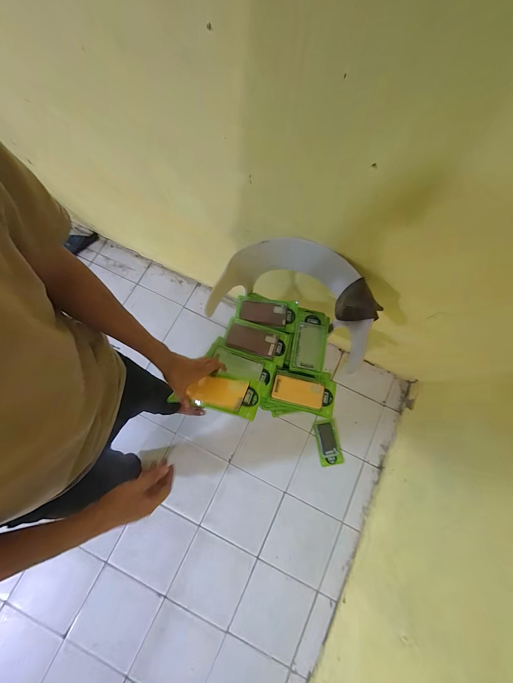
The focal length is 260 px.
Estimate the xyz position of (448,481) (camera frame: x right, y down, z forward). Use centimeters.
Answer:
(74.9, 54.6, 102.0)

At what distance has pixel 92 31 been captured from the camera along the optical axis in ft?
1.58

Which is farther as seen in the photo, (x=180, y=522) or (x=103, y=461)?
(x=180, y=522)

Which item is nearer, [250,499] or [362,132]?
[362,132]

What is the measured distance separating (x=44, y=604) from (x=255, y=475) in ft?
3.34

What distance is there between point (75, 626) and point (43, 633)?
0.13 meters

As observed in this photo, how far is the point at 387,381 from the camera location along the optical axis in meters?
1.42

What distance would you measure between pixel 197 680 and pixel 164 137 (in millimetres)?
1862

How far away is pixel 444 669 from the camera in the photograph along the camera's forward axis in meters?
0.70

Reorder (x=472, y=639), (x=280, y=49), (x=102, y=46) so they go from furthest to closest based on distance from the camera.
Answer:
(x=472, y=639) > (x=102, y=46) > (x=280, y=49)

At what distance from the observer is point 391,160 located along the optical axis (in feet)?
1.62

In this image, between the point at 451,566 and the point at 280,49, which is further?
the point at 451,566

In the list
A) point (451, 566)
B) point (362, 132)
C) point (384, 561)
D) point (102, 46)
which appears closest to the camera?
point (362, 132)

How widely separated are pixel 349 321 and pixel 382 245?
23.5 cm

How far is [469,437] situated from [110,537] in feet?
5.20

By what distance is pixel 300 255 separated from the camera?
2.529 feet

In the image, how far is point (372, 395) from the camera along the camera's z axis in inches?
54.45

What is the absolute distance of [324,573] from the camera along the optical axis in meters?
1.18

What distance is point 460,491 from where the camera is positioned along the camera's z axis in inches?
38.44

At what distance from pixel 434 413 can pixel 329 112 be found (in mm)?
1251

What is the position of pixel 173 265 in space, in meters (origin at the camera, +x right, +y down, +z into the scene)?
(-0.446, -0.410, 1.406)

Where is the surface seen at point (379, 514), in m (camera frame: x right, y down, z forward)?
(0.560, 0.789, 1.191)

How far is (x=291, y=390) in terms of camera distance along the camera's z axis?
83.6 cm
